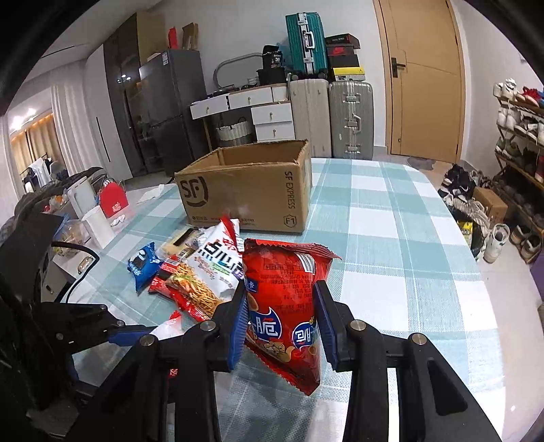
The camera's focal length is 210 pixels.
the point at (445, 326) z distance from camera (millimeters): 172
the red chip bag at (285, 306) → the point at (187, 93) length (millimeters): 2647
depth at the red chip bag at (285, 306) (millimeters): 103
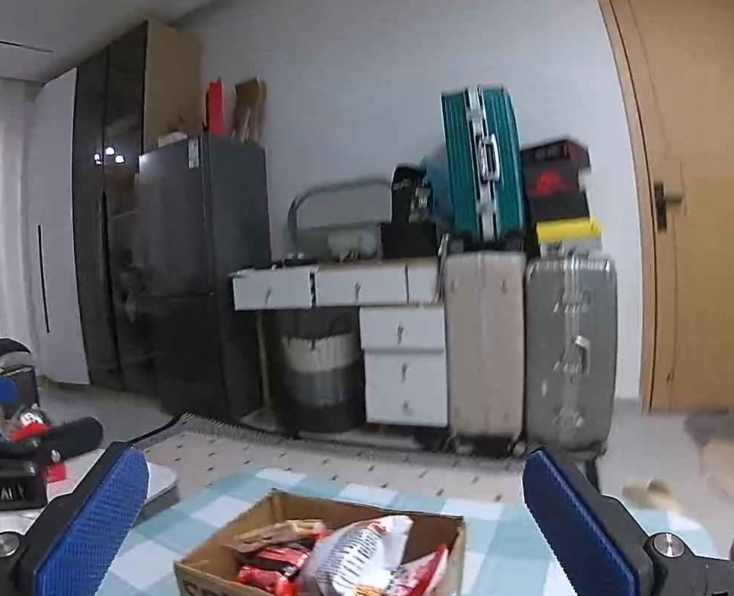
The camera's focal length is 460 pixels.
the point at (57, 60) z distance from camera (millimeters): 2943
the point at (234, 33) → the white-and-red chip bag at (360, 559) length (millimeters): 3418
depth at the white-and-red chip bag at (360, 559) (millimeters): 325
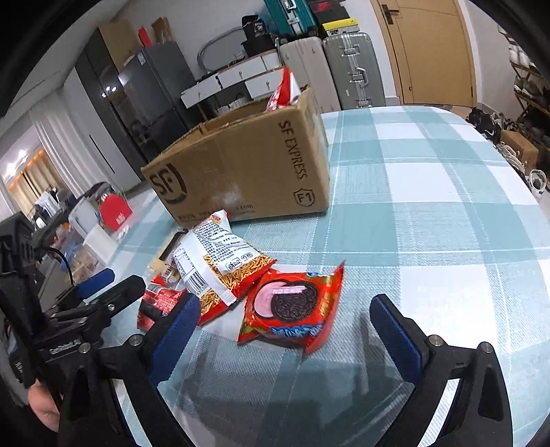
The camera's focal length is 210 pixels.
the red cookie packet at (292, 306) z distance from camera (millimeters): 133
the red cookie packet at (292, 306) → the point at (176, 130) length (millimeters): 2530
depth at the point at (182, 187) (millimeters): 235
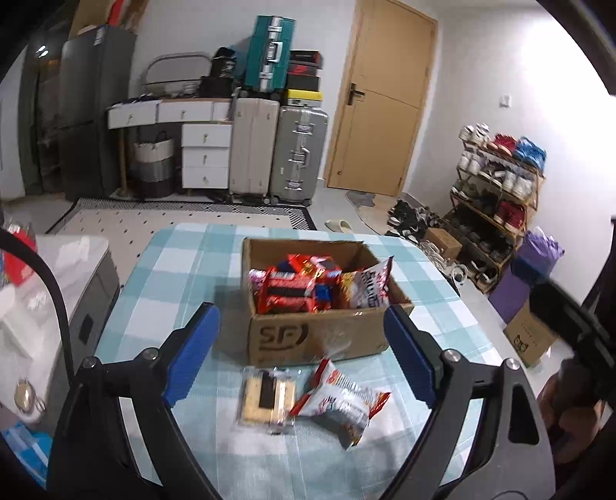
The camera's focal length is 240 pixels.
the blue-checked table at (173, 277) z distance from camera (millimeters): 463
the shoe rack at (497, 185) → the door at (385, 96) length (millimeters): 1601
depth at the door at (385, 96) (millimeters): 2227
